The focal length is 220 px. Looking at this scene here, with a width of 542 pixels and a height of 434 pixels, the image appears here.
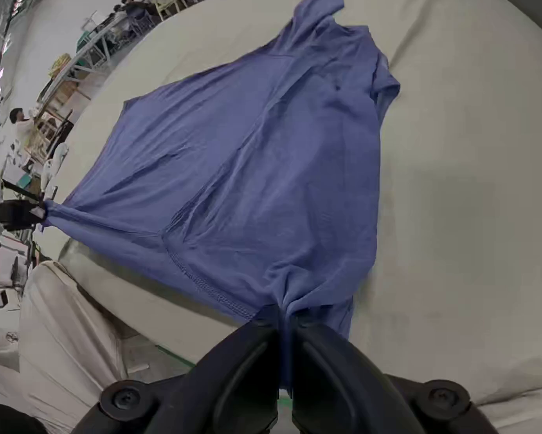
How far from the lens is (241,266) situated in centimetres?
14.6

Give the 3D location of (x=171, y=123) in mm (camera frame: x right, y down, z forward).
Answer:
(-127, -118, 251)

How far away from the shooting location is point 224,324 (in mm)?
197

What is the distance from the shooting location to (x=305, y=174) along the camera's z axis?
0.150m

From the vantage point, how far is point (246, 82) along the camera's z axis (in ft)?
0.748

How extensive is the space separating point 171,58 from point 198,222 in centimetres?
61.9

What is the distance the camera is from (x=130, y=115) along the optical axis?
42.1 cm

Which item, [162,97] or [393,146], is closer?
[393,146]

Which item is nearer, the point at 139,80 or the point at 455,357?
the point at 455,357

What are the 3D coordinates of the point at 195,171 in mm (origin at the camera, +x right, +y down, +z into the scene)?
(-71, -42, 198)

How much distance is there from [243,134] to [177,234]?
0.343ft

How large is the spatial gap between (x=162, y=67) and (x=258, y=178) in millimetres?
590

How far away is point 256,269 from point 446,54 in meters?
0.408

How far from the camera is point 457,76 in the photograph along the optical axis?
0.192 metres

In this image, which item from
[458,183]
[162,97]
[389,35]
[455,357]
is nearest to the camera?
[455,357]

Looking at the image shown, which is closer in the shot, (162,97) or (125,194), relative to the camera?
(125,194)

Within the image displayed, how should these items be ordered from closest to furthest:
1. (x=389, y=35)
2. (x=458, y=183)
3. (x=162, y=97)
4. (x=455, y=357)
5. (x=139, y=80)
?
(x=455, y=357), (x=458, y=183), (x=389, y=35), (x=162, y=97), (x=139, y=80)

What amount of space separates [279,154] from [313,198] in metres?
0.049

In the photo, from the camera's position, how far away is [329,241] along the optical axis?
0.136 m

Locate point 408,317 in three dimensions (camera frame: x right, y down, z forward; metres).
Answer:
(0.113, 0.084, 0.148)

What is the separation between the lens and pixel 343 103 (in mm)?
165

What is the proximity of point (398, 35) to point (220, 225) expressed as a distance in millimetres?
408

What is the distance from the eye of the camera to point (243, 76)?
0.782 ft
